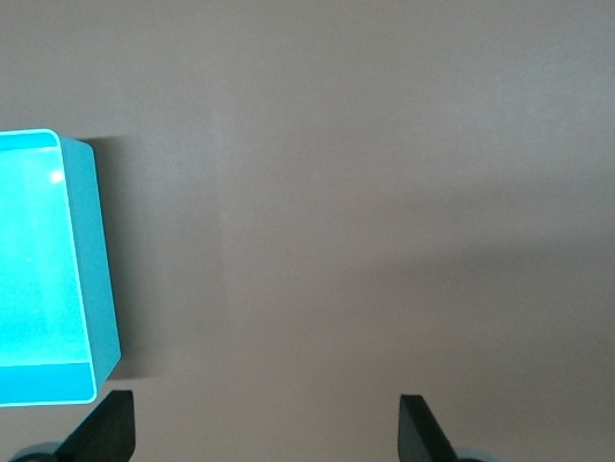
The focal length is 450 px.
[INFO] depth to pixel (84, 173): 54 centimeters
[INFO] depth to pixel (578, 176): 59 centimeters
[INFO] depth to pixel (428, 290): 61 centimeters
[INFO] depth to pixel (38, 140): 52 centimeters
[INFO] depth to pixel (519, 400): 63 centimeters
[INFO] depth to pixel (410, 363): 63 centimeters
